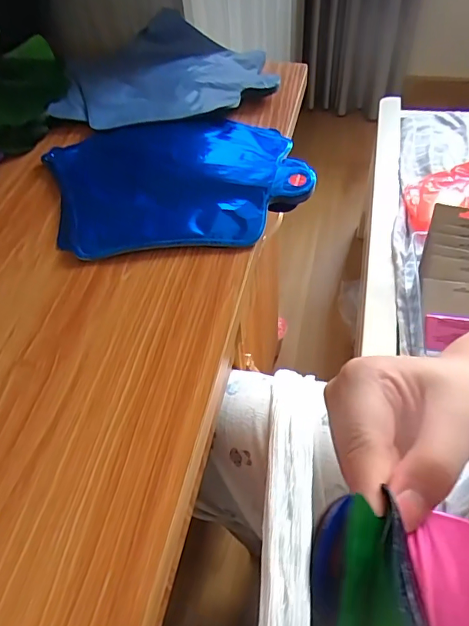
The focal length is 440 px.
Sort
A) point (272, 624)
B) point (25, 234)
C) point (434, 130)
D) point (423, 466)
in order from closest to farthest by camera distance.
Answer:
point (423, 466) < point (272, 624) < point (25, 234) < point (434, 130)

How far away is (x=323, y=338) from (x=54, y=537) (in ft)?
3.603

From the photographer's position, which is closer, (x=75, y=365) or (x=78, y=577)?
(x=78, y=577)

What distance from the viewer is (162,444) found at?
10.96 inches

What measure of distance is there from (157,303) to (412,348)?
1.611 feet

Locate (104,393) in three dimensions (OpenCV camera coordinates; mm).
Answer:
(-90, 56, 305)

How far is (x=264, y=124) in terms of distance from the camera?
19.54 inches

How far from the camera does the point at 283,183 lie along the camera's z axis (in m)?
0.405

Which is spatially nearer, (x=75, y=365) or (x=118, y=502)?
(x=118, y=502)

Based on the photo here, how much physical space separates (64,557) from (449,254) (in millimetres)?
694

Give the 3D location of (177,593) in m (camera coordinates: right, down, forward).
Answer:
(-0.105, 0.514, 0.809)

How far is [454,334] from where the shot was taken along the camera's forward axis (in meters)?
0.682

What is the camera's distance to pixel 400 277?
31.21 inches

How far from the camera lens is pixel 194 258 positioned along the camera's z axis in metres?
0.377

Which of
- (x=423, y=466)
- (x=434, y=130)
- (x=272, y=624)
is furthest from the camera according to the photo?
(x=434, y=130)

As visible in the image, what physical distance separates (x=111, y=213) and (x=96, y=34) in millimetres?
349

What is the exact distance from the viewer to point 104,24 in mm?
600

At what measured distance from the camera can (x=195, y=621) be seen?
2.605ft

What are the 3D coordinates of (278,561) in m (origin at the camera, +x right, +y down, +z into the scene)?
(0.040, 0.222, 0.394)

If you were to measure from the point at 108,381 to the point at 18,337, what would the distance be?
0.089m

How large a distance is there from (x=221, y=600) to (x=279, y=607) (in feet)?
1.745

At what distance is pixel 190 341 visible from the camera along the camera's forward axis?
0.325m

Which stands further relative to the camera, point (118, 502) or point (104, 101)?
point (104, 101)
